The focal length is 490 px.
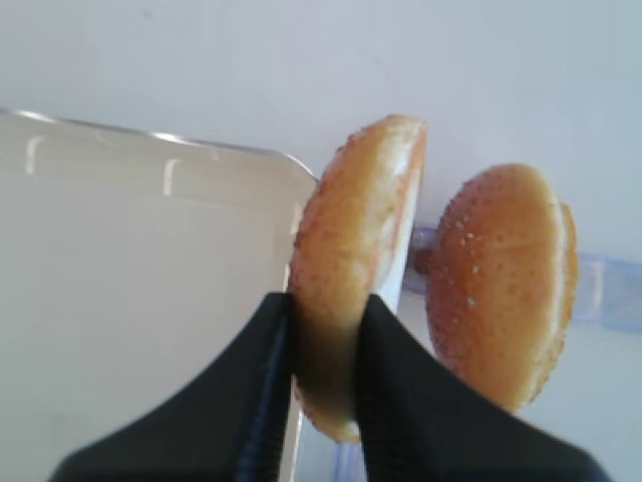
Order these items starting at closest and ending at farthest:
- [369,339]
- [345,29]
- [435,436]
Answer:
[435,436], [369,339], [345,29]

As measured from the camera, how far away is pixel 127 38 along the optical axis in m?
0.245

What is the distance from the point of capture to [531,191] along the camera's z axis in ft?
0.524

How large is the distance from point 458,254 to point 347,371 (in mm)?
71

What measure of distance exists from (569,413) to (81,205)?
272 mm

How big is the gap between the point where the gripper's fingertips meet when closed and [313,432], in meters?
0.163

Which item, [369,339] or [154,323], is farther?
[154,323]

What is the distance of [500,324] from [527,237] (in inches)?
1.13

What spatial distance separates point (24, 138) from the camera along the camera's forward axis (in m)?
0.250

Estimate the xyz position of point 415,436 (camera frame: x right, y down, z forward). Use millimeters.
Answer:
(12, 27, 62)

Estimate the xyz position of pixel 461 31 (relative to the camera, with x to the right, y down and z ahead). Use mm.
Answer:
(66, -92, 235)

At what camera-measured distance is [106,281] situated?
0.258 meters

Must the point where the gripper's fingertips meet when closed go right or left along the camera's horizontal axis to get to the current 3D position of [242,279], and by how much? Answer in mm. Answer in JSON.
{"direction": "left", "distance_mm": 42}

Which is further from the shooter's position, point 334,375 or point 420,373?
point 334,375

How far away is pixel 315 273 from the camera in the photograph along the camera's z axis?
0.366 ft

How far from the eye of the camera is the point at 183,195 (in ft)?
0.825

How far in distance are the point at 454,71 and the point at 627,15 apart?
8.2 cm

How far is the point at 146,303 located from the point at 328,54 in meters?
0.158

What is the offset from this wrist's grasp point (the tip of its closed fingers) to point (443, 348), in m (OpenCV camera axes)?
(0.043, 0.018, 0.051)

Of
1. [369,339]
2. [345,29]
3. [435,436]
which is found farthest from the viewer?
[345,29]

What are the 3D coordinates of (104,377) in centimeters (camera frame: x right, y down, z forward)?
(-11.6, 8.1, 26.3)

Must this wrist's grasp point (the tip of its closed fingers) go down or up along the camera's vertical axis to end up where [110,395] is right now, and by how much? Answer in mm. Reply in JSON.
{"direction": "down", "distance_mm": 65}

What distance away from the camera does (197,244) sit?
254 mm

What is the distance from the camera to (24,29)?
9.64 inches

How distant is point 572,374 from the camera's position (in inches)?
9.86

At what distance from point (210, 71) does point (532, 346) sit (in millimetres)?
191

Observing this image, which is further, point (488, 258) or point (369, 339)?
point (488, 258)
